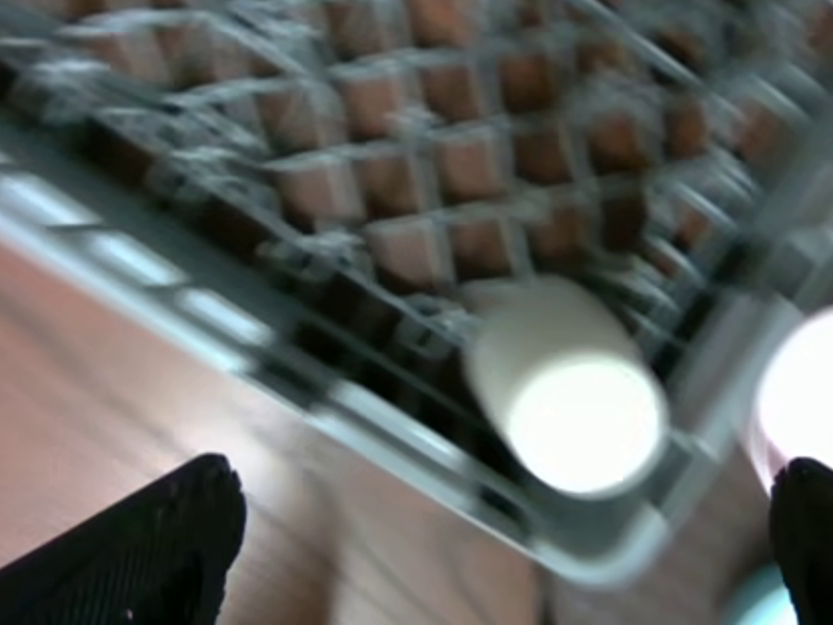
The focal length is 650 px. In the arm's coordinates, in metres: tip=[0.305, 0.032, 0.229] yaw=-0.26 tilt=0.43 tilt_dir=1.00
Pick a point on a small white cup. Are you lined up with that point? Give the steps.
Small white cup: at (563, 385)
Where the gripper would land: (432, 314)
Offset right in the image ≈ 0.042 m
Offset up in the image ≈ -0.016 m
Image right, in the arm's axes = (cos(yaw), sin(yaw)) = (cos(-0.26), sin(-0.26)) = (0.966, -0.257)
Image up, in the arm's axes = (-sin(yaw), cos(yaw)) = (0.257, 0.966)
Move = offset right × image right + offset up × image up = 0.042 × (0.966, -0.257) + (-0.016) × (0.257, 0.966) = (0.036, -0.026) m
New position = tip + move = (0.305, 0.032) + (0.036, -0.026) = (0.341, 0.006) m
Distance to move = √(0.036² + (-0.026)²) = 0.044 m
Lined up (within 0.02 m)? 0.044 ≥ 0.02, so no
